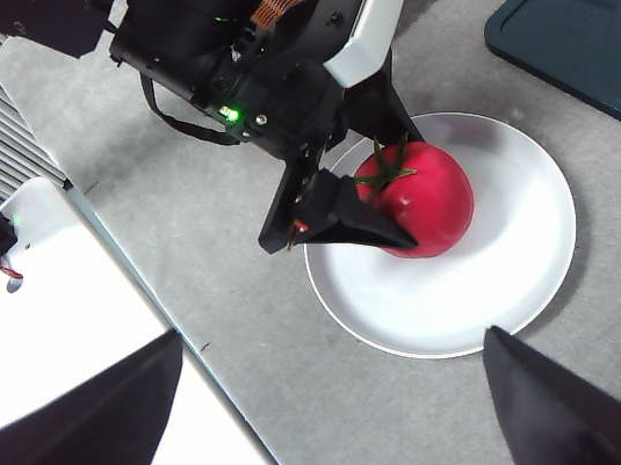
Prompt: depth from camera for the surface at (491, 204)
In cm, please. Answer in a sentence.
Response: The surface at (491, 204) lies at roughly 36.2 centimetres from the camera.

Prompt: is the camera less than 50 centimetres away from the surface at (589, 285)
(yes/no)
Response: yes

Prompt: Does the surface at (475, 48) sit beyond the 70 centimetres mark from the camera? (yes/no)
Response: no

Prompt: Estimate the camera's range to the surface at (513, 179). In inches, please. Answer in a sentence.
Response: In camera coordinates, the surface at (513, 179) has a depth of 14.3 inches.

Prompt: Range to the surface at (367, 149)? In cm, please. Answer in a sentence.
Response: In camera coordinates, the surface at (367, 149) has a depth of 40.8 centimetres.

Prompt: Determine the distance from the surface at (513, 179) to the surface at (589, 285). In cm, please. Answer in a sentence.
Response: Going straight from the surface at (513, 179) to the surface at (589, 285) covers 8.8 centimetres.

